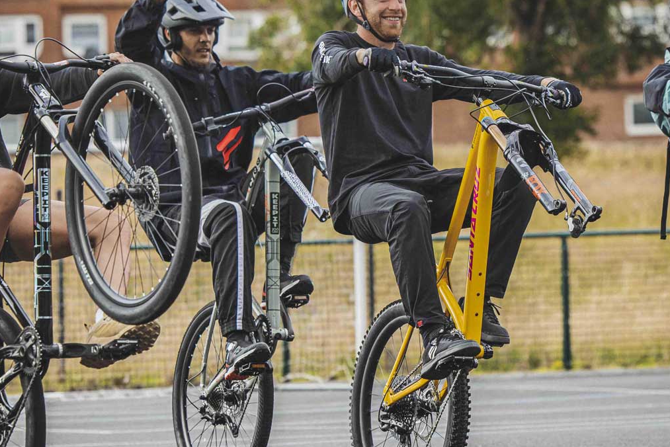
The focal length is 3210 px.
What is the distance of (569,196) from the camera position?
41.7 ft

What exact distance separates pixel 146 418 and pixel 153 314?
1627 cm

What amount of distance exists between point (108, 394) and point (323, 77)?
2118 cm

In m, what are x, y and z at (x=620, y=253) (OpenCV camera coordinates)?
(3.79, 0.40, 42.68)

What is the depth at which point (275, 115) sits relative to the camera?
52.2 ft

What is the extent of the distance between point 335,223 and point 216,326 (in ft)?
5.50

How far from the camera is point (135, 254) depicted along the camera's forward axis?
13.5 m

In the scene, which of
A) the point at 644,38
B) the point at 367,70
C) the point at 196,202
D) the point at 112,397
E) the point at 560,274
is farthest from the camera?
the point at 644,38

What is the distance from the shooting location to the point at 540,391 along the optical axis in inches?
1287

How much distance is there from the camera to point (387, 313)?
14484mm

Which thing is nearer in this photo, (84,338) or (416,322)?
(416,322)

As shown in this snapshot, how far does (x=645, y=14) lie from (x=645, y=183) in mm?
5049

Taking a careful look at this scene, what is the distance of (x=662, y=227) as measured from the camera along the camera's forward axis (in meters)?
16.7

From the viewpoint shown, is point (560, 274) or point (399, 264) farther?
point (560, 274)

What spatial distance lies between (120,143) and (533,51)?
141 feet

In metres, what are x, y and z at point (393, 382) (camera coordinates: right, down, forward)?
(0.26, 0.71, 14.36)

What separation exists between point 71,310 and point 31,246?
2376 cm

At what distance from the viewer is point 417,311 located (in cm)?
1351

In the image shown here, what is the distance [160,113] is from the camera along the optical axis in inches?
512

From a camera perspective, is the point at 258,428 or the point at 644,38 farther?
the point at 644,38

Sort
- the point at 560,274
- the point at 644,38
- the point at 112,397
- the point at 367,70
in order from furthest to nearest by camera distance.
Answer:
the point at 644,38
the point at 560,274
the point at 112,397
the point at 367,70

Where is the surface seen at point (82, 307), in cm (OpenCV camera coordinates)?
(-301, 100, 3820)

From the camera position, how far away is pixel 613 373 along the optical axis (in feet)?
122
